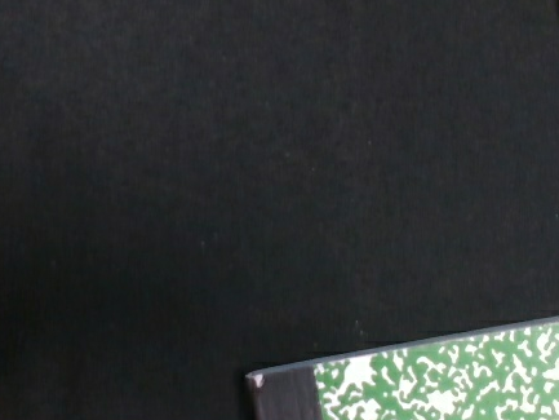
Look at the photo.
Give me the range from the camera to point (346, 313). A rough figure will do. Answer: 227 mm from the camera.
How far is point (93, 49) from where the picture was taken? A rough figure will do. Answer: Its depth is about 232 mm.
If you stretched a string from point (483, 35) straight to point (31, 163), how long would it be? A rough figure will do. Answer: 136 mm or so.
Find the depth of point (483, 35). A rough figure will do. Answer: That's 228 mm.
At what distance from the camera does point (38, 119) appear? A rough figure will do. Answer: I'd say 232 mm.
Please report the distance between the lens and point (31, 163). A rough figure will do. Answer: It's roughly 231 mm from the lens.
